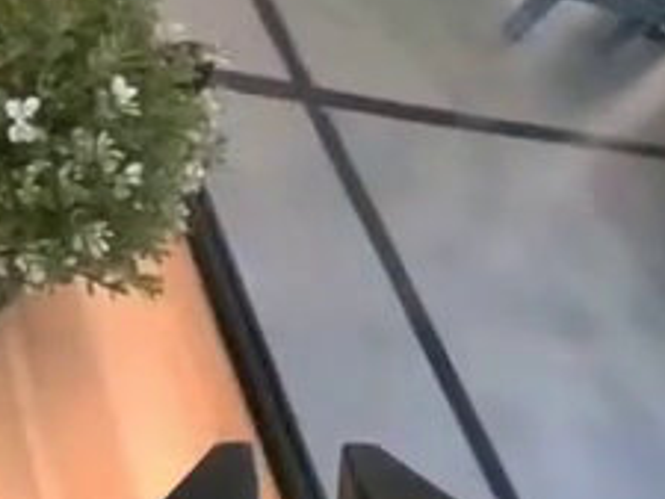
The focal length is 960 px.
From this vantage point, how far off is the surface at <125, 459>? Roughly 55 cm
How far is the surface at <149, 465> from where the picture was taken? Roughly 56 cm
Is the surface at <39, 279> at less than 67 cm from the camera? Yes
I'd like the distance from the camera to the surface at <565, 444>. Roughly 228 cm
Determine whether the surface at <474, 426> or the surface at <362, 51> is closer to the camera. The surface at <474, 426>
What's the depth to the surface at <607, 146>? Roughly 347 cm
